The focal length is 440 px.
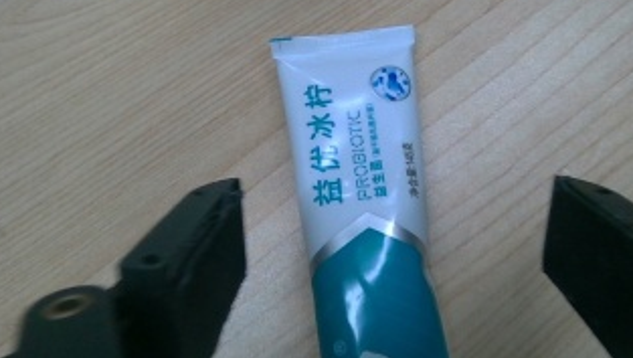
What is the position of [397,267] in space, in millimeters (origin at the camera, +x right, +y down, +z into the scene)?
(21, 23, 112)

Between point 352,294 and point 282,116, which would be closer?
point 352,294

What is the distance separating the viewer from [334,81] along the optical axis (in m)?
0.135

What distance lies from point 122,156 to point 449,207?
112 mm

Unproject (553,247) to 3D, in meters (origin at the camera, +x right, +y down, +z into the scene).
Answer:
(0.051, 0.015, 0.091)

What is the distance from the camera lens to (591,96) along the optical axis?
13.2 cm

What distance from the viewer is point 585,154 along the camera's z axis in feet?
0.421

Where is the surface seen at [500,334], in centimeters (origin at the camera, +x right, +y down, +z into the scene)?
(5.3, 4.5, 12.1)

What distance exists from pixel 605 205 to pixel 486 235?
0.176ft

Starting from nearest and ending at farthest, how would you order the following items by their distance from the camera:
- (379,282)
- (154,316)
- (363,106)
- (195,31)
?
(154,316) → (379,282) → (363,106) → (195,31)

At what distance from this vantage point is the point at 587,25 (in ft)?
0.450

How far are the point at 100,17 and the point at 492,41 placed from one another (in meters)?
0.145

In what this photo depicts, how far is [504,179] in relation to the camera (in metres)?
0.131

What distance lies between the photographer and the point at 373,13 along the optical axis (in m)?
0.152

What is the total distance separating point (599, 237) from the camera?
76 millimetres

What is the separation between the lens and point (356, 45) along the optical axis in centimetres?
14.1

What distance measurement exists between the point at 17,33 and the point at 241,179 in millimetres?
111

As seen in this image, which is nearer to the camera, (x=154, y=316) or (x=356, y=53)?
(x=154, y=316)

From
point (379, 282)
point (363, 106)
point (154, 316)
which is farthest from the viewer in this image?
point (363, 106)

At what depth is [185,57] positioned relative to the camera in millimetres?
162

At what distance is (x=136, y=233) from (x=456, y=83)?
11.6 cm

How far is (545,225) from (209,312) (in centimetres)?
9.9
